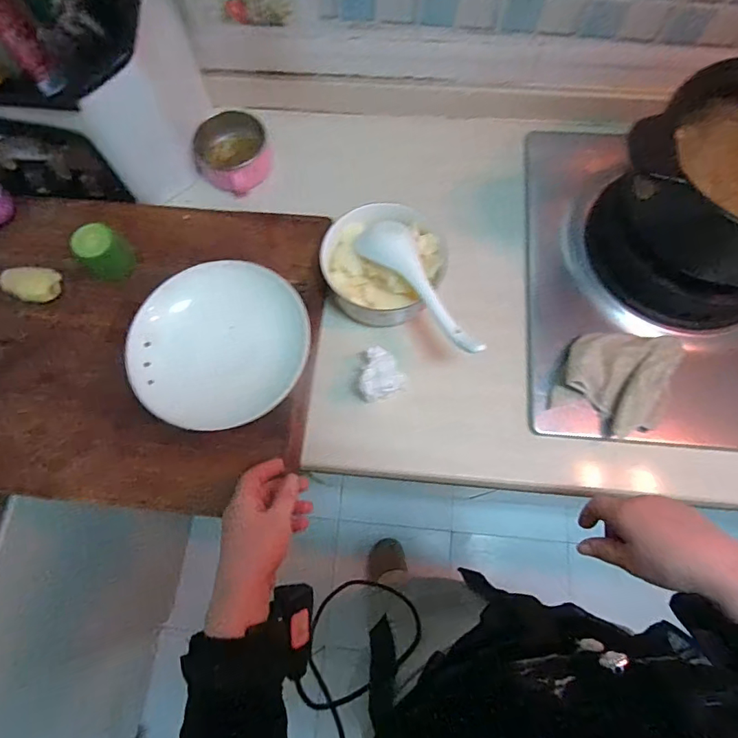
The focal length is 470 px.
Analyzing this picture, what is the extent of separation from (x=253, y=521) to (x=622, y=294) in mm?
506

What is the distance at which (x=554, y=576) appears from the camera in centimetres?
112.9

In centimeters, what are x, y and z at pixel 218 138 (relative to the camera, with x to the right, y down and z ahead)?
(-21.0, -32.1, 65.5)

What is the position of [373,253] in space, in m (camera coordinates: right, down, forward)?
(0.005, -0.138, 0.562)

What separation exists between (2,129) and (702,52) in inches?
33.97

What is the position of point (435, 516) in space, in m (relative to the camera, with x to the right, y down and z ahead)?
(0.177, 0.390, 1.245)

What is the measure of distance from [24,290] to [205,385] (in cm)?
26.6

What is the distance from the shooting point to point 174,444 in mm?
564

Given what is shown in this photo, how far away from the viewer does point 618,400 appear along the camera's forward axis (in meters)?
0.535

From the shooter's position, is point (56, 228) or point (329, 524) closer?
point (56, 228)

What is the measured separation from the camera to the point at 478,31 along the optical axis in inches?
23.66

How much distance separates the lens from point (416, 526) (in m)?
1.253

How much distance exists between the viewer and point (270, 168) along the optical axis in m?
0.661

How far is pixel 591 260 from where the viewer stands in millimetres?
610

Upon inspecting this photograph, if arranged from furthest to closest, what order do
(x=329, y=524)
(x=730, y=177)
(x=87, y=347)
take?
(x=329, y=524), (x=87, y=347), (x=730, y=177)

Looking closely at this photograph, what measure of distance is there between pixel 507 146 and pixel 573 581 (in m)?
0.965

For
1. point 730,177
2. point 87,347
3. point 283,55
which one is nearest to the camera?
point 730,177

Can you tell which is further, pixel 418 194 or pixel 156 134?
pixel 418 194

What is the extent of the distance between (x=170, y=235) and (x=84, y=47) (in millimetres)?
216

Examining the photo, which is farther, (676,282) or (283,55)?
(283,55)

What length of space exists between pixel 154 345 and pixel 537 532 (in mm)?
998

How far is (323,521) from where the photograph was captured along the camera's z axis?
4.045 feet

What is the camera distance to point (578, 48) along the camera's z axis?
60.9 centimetres
